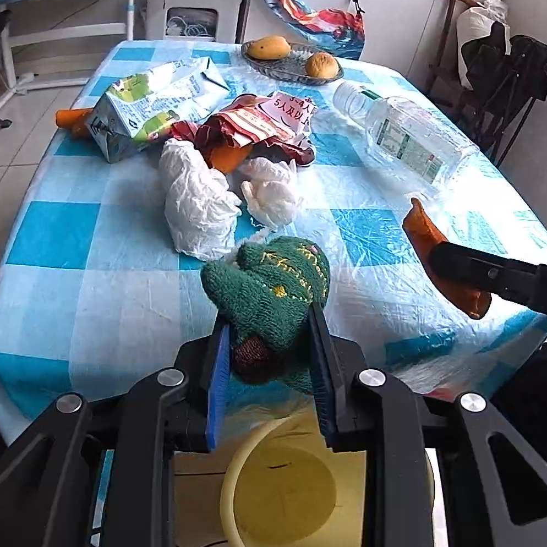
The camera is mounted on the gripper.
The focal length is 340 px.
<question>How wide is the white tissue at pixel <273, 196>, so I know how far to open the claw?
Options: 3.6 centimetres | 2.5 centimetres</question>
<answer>3.6 centimetres</answer>
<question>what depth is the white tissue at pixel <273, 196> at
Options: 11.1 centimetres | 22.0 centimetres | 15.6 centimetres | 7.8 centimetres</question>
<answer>22.0 centimetres</answer>
